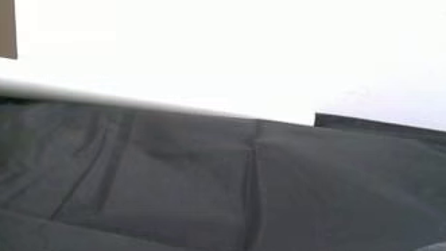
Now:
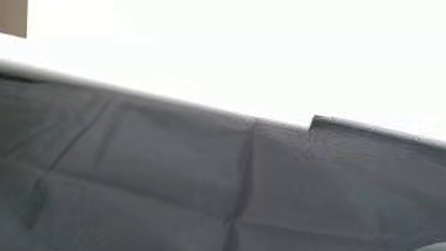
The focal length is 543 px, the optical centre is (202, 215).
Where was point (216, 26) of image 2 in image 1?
[210, 30]
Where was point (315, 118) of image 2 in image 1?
[318, 115]
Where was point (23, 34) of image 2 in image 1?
[14, 55]
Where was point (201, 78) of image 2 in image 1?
[198, 85]
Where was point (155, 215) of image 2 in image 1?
[166, 233]
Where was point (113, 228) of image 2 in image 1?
out of view
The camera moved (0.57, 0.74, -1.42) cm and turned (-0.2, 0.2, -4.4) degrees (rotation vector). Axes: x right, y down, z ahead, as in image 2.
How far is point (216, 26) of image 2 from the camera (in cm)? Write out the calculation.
Match in image 1: (210, 30)
Lens distortion: small
With the camera's turn undone = (210, 30) rotated by (0.2, -0.2, 4.4) degrees = (222, 29)
Shift in x = 222 - 216 = 6 px, too small to triangulate
Estimated depth ≈ 53.1 cm
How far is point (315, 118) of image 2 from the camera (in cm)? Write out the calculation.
Match in image 1: (318, 115)
Lens distortion: small
With the camera's turn undone = (318, 115) rotated by (0.2, -0.2, 4.4) degrees = (323, 122)
Shift in x = 323 - 315 = 8 px, too small to triangulate
Estimated depth ≈ 55.0 cm
